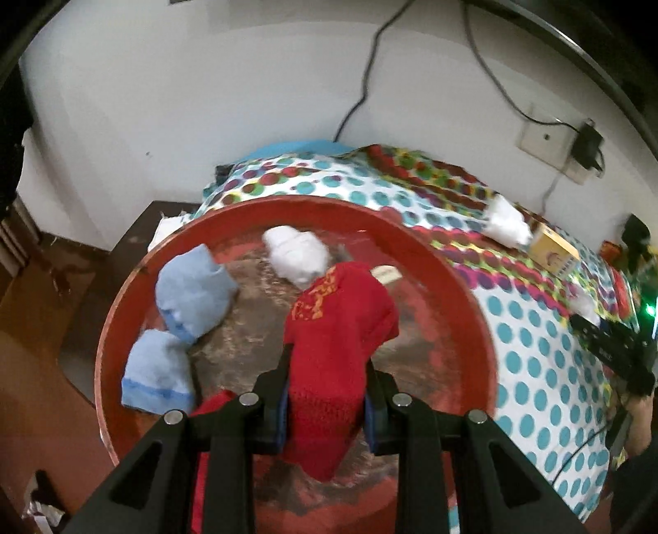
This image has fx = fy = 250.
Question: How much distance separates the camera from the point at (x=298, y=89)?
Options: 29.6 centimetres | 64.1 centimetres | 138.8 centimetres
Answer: 29.6 centimetres

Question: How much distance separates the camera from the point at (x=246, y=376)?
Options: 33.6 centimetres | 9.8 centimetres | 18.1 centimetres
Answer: 18.1 centimetres

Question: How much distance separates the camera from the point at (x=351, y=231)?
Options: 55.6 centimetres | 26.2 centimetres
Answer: 26.2 centimetres

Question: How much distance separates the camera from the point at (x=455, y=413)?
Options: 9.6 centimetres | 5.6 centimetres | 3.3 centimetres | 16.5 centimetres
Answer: 16.5 centimetres

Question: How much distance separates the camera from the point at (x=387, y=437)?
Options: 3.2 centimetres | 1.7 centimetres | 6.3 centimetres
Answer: 6.3 centimetres

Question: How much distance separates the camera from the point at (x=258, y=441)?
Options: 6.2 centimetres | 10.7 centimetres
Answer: 6.2 centimetres

